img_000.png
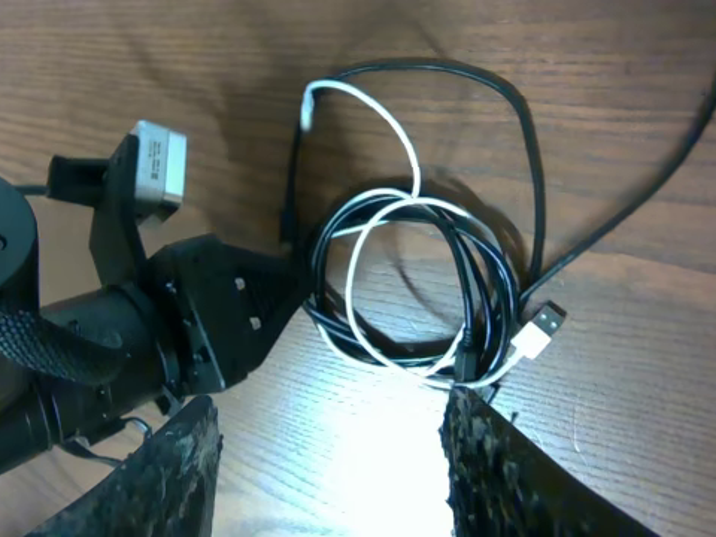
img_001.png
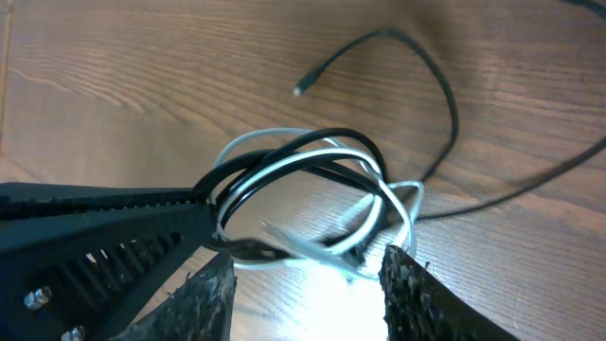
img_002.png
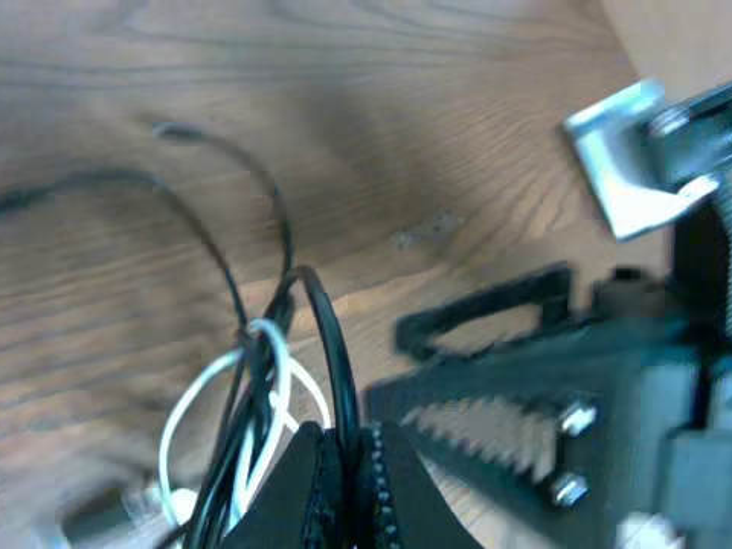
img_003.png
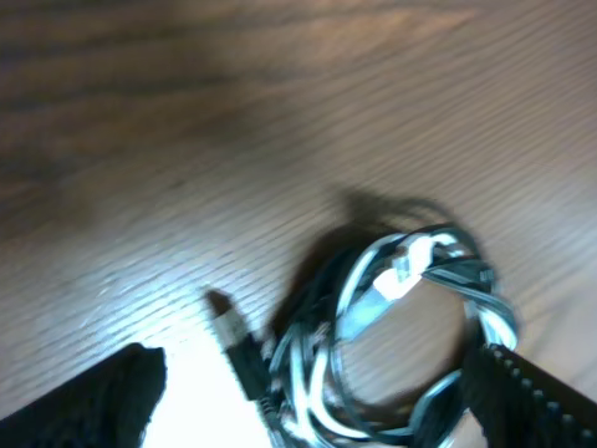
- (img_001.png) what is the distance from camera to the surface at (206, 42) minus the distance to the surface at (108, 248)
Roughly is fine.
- 277 millimetres
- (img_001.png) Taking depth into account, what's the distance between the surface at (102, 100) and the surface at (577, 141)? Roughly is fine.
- 598 millimetres
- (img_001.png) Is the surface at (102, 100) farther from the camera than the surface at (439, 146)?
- Yep
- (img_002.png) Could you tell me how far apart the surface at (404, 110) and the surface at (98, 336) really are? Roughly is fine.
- 315 millimetres
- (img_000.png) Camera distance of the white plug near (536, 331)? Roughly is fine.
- 253 millimetres
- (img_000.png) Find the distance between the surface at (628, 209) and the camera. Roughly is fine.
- 237 millimetres
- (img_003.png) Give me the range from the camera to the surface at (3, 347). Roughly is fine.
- 130 millimetres
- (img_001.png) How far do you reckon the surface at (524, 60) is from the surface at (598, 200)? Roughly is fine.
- 110 millimetres
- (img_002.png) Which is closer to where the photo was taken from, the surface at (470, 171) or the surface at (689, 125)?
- The surface at (689, 125)
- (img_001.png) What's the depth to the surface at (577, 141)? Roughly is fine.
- 212 millimetres
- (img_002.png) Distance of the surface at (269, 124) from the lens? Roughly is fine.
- 366 millimetres
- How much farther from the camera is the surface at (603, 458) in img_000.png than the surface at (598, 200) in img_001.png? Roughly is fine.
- 45 millimetres
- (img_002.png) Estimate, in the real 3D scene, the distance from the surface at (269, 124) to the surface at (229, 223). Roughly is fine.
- 89 millimetres
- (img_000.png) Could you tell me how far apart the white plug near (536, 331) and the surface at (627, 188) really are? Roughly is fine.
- 80 millimetres
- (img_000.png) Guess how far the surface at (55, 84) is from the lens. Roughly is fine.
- 366 millimetres
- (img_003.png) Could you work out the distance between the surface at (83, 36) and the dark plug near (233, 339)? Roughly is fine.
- 116 millimetres
